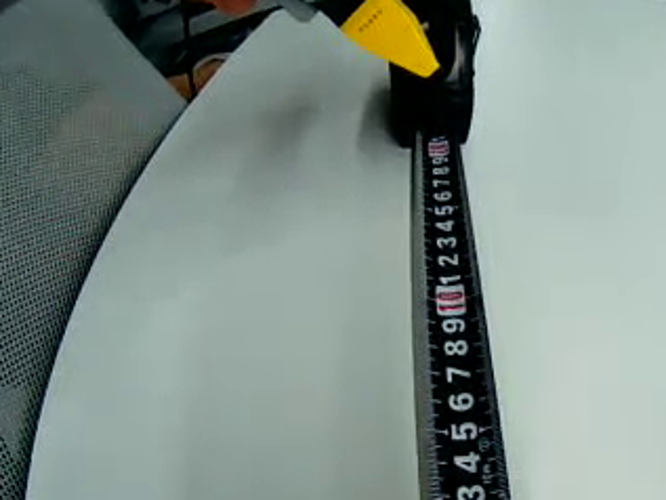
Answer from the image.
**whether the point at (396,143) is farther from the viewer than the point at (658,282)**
yes

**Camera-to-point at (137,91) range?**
36.2 cm

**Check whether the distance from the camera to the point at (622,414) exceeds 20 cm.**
no

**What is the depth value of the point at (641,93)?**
25.5 cm

